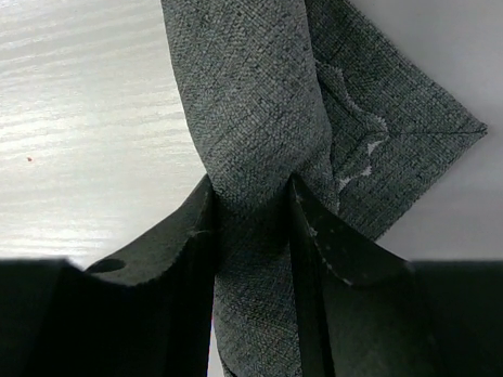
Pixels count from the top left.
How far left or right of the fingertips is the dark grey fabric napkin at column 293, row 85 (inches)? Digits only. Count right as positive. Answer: 0.5
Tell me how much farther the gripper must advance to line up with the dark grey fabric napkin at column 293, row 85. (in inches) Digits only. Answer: 0.3
